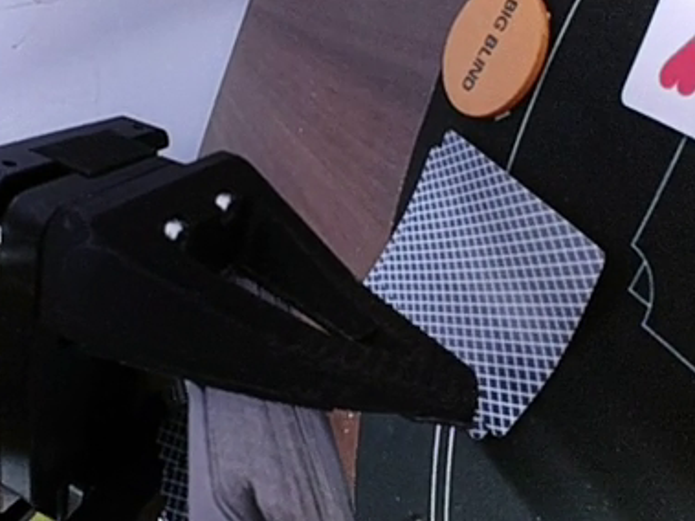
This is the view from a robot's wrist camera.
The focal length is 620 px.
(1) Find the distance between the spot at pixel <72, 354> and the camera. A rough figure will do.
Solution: 11 centimeters.
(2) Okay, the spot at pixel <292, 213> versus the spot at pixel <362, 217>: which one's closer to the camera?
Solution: The spot at pixel <292, 213>.
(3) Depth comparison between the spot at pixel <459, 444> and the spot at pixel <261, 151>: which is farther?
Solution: The spot at pixel <261, 151>.
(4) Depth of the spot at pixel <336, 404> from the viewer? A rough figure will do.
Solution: 11 centimeters.
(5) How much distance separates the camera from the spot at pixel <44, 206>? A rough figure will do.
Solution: 9 centimeters.
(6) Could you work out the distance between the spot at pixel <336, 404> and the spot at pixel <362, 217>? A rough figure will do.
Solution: 16 centimeters.
